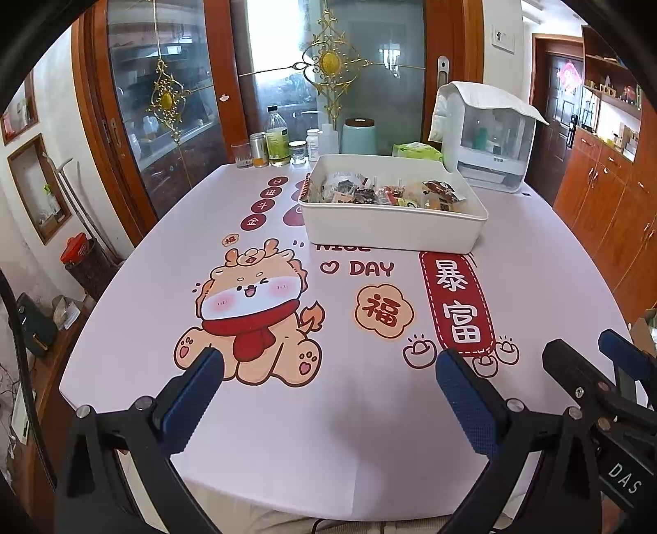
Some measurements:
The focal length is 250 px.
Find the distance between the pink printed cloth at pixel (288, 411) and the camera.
9.7 inches

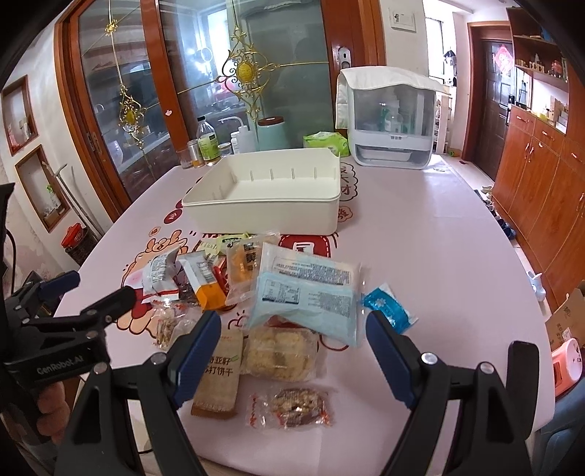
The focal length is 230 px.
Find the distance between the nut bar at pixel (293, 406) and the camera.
7.6 inches

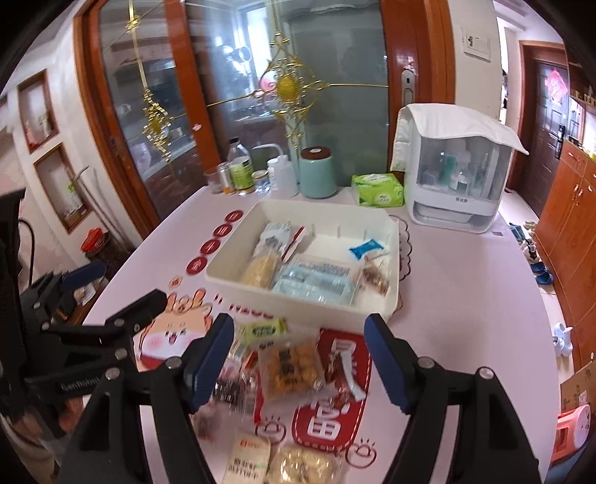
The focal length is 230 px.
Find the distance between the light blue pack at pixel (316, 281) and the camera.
15.5 inches

